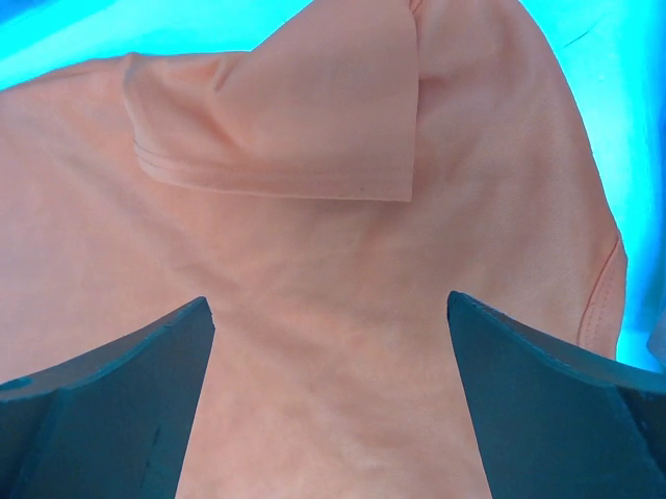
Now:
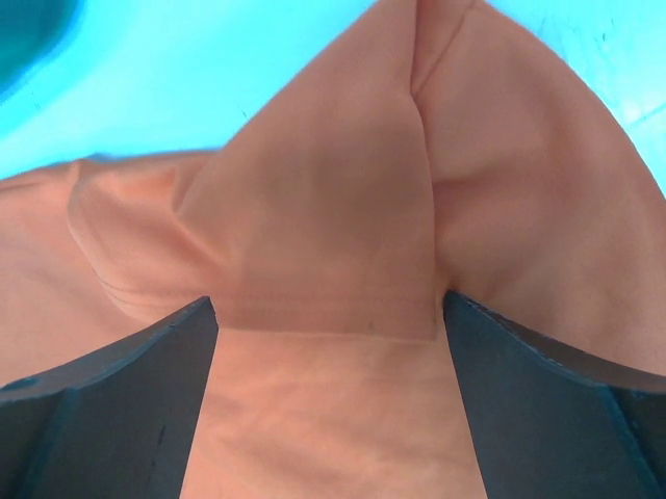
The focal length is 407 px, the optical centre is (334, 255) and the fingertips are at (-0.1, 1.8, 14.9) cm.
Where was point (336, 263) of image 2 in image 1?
[340, 143]
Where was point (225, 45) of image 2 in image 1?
out of view
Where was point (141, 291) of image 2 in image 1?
[175, 158]
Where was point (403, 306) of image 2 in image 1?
[389, 173]
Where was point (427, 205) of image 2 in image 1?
[413, 96]
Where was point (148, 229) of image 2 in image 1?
[189, 109]
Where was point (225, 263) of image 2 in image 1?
[250, 142]
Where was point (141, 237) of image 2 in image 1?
[182, 114]
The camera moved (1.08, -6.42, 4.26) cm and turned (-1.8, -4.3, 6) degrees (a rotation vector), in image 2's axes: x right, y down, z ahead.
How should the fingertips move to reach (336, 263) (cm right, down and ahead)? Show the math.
In image 1: (340, 143)
Lens distortion: small
Corrected for the turn = (340, 143) rotated by (1.8, 4.3, -6) degrees = (358, 127)
Disparity in y = 127 - 263 = -136 px
Pixels from centre = 127 - 255 = -128 px
Depth = (focal length * move down - pixels from centre * move ahead) / disparity = (407 * (-6.42) - (-128) * 4.26) / (-136) = (-2612.94 - (-545.28)) / (-136) = -2067.66 / (-136) = 15.2 cm
Right of the camera = (x - centre x) * depth / focal length = (336 - 334) * 15.2 / 407 = 0.1 cm
Down from the camera = (y - centre y) * depth / focal length = (263 - 255) * 15.2 / 407 = 0.3 cm
Offset = (right, down, depth) - fingertips = (0.1, 0.3, 15.2) - (-0.1, 1.8, 14.9) = (0.2, -1.5, 0.3) cm
Would closing now pinch that exact spot? maybe
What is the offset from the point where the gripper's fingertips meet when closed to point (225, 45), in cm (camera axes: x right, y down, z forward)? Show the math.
In image 1: out of view, so can't triangulate
Estimated depth: about 14.8 cm
Right of the camera = (x - centre x) * depth / focal length = (225 - 334) * 14.8 / 407 = -4.0 cm
Down from the camera = (y - centre y) * depth / focal length = (45 - 255) * 14.8 / 407 = -7.6 cm
Offset = (right, down, depth) - fingertips = (-4.0, -7.6, 14.8) - (-0.1, 1.8, 14.9) = (-3.9, -9.4, -0.1) cm
Would closing now pinch that exact spot? no
